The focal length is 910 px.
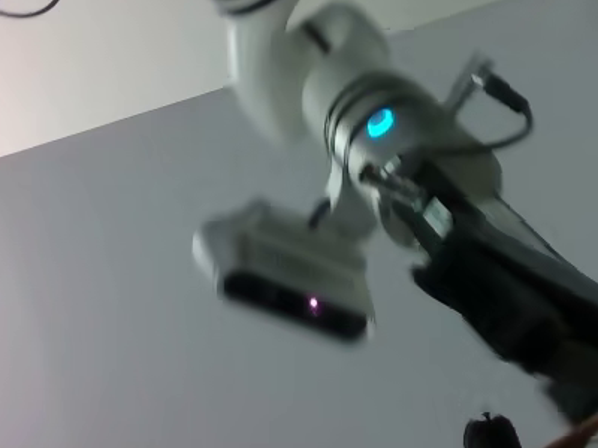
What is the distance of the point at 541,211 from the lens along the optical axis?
0.771m

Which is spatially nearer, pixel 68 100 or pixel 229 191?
pixel 229 191

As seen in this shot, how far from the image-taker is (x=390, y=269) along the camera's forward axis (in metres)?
0.796

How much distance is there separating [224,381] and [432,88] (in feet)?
1.065

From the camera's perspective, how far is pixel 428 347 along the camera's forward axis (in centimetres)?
80.5

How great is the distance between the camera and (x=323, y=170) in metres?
0.787

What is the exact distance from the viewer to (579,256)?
30.56 inches

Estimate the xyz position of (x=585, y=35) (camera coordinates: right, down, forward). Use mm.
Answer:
(232, -154, 737)

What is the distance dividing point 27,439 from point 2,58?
151.0 centimetres

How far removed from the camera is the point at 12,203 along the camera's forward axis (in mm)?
835

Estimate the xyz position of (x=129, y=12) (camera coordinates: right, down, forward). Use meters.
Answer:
(-0.373, -0.466, 2.002)

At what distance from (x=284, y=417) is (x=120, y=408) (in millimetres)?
155

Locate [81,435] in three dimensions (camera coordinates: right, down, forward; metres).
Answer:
(-0.205, 0.200, 0.871)

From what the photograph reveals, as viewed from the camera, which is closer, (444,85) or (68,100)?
(444,85)

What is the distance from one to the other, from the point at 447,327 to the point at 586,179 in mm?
173

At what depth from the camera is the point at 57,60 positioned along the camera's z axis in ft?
6.759

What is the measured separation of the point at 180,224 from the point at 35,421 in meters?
0.243

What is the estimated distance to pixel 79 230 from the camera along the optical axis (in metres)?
0.829

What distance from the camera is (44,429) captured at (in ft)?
2.872

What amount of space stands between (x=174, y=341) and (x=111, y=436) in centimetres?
11.5

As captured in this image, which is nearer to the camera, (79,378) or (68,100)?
(79,378)
